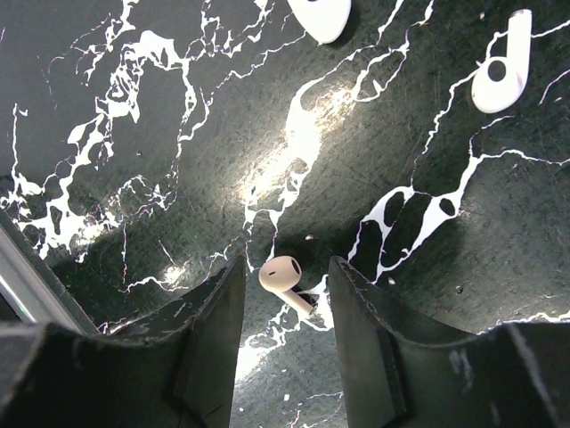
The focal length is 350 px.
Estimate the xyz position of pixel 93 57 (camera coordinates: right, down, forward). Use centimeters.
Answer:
(-9.7, -8.0, 17.3)

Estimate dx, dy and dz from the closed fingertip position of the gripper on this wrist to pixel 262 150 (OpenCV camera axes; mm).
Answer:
(-10, -49, 4)

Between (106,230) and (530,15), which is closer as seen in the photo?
(530,15)

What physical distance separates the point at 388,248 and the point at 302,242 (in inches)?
1.46

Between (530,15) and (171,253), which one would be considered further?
(171,253)

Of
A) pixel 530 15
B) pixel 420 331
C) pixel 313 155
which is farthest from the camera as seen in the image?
pixel 313 155

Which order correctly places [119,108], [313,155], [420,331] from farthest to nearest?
[119,108] > [313,155] > [420,331]

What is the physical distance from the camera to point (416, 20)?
0.123 metres

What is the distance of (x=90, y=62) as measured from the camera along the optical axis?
174 millimetres

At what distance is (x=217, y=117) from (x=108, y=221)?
90 mm

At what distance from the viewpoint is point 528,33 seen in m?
0.110

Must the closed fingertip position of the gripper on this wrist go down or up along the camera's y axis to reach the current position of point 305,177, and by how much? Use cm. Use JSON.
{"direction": "up", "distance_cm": 3.6}

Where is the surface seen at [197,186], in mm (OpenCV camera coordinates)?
(-44, -15, 168)

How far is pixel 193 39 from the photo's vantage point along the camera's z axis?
153 millimetres

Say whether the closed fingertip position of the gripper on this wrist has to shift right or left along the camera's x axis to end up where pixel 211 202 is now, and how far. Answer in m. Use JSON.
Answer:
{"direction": "left", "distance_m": 0.035}

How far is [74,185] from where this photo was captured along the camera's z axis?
0.641 feet

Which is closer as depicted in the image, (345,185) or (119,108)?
(345,185)

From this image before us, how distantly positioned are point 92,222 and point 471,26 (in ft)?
0.665

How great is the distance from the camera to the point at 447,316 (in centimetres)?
14.1

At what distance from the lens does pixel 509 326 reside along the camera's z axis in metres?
0.034

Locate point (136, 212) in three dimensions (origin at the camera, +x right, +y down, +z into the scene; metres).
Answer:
(-0.080, -0.003, 0.184)

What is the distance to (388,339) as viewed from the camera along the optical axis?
0.214 feet

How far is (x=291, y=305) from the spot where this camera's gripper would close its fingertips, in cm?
2.3

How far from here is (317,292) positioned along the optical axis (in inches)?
6.24

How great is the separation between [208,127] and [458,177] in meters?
0.107

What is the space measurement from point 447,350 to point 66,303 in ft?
0.796

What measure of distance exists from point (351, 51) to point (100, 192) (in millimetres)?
148
